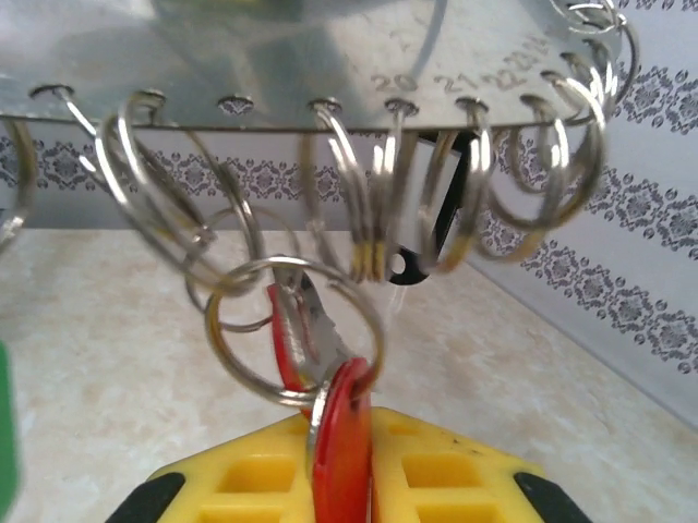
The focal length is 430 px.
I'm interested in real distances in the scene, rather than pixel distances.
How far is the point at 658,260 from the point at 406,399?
1.321 ft

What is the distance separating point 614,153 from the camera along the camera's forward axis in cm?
61.4

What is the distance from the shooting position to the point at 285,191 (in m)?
0.792

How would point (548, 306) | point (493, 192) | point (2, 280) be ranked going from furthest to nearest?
point (493, 192) > point (548, 306) > point (2, 280)

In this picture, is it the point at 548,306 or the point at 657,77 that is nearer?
the point at 657,77

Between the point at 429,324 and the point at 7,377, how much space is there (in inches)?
17.94

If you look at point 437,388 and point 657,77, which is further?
point 657,77

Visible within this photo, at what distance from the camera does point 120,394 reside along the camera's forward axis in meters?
0.366

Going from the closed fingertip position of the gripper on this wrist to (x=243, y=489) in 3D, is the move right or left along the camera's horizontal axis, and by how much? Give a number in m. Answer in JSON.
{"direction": "left", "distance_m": 0.018}

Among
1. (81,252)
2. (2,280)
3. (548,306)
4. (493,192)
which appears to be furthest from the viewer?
(493,192)

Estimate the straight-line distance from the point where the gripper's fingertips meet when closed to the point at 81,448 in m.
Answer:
0.316

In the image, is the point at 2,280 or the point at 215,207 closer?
the point at 2,280

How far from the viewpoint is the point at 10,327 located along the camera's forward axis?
407 mm

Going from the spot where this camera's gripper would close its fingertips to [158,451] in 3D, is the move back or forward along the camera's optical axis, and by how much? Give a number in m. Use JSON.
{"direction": "forward", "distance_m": 0.235}

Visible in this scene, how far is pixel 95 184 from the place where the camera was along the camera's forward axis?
0.640 meters

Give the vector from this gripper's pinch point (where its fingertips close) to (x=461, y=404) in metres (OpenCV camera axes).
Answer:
(0.118, 0.111, 0.359)

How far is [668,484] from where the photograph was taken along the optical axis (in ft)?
1.357

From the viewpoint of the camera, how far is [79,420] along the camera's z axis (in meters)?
0.336

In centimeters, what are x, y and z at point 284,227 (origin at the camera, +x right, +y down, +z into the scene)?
(-12.0, -7.2, 79.3)

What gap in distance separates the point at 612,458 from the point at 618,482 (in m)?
0.030

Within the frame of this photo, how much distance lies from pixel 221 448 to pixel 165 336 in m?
0.414

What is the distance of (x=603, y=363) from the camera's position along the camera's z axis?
0.632 metres

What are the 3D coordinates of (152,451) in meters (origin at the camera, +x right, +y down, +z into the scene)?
(-0.151, 0.143, 0.327)

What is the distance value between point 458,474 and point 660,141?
2.174 feet

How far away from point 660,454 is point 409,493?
53.2 cm

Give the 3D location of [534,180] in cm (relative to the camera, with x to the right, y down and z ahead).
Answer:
(31.6, -14.6, 72.6)

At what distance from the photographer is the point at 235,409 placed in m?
0.381
